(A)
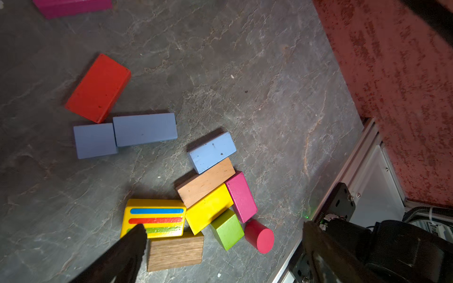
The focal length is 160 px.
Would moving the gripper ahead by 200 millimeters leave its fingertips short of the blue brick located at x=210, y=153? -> no
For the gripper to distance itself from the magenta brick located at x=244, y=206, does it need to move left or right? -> left
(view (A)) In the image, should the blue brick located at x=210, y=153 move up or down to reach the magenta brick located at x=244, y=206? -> down
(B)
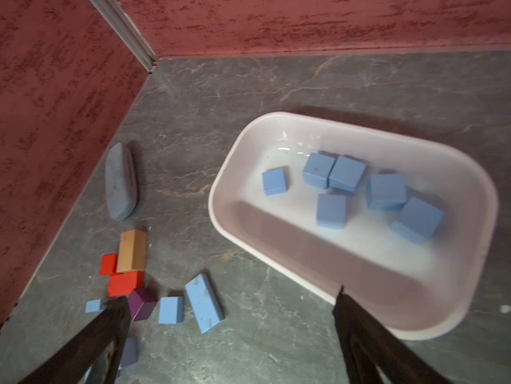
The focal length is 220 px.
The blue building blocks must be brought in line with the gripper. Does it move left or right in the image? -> left
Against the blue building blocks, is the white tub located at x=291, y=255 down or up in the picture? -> down
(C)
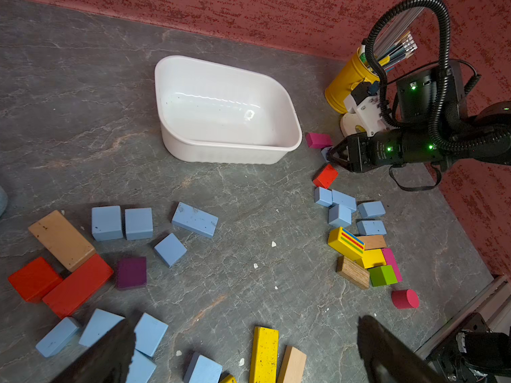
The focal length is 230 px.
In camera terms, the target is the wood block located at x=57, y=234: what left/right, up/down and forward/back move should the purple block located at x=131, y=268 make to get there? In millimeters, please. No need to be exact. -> left by 71; up by 37; back by 14
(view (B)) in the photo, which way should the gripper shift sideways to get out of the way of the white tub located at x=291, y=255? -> left
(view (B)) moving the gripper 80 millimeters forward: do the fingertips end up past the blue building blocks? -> no
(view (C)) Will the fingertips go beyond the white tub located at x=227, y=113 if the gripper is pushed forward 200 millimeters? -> no
